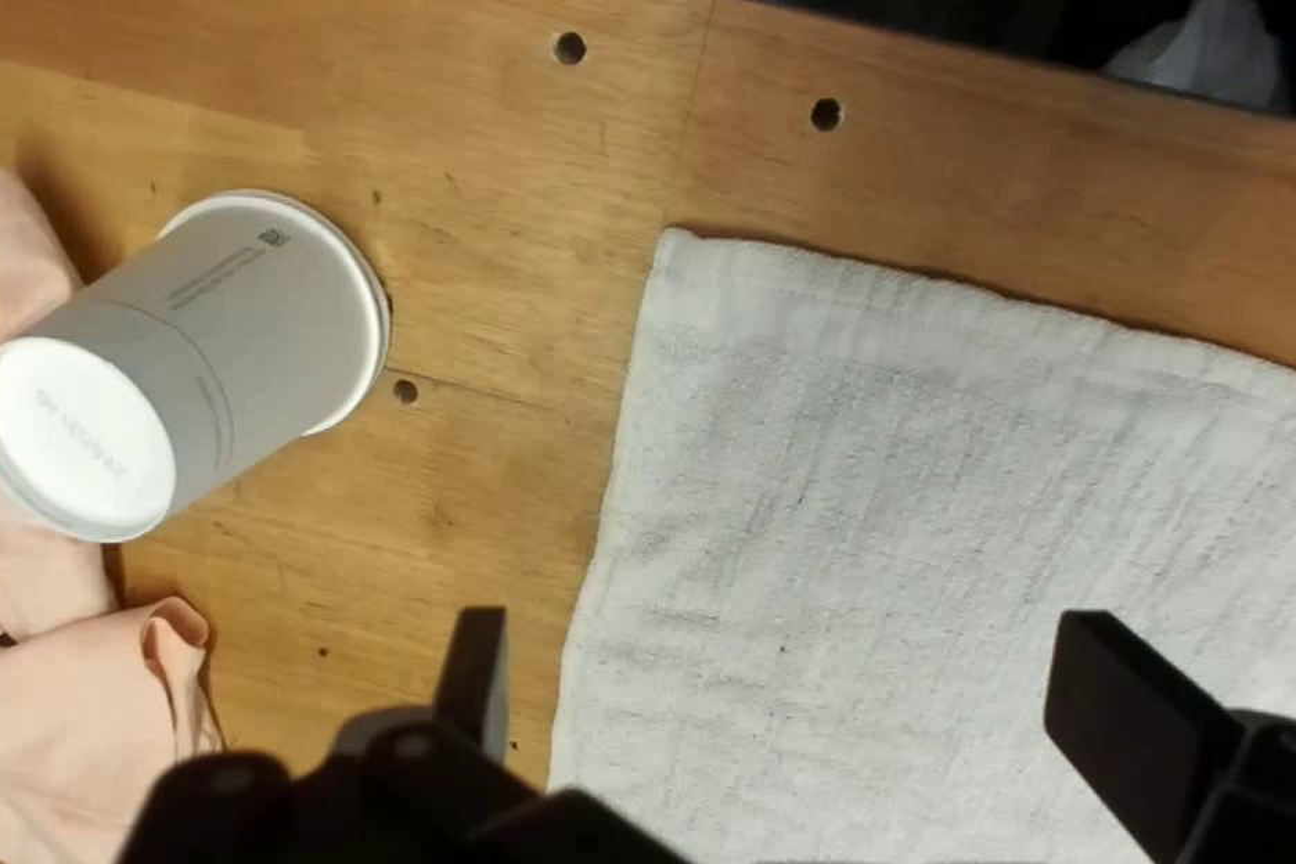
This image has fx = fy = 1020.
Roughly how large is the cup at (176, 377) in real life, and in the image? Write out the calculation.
Physical span ≈ 13.9 cm
Opposite edges: (12, 498), (355, 246)
Apparent span = √((355 − 12)² + (498 − 246)²) = 426 px
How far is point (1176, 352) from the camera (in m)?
0.317
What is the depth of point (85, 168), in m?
0.373
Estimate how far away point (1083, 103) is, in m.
0.293
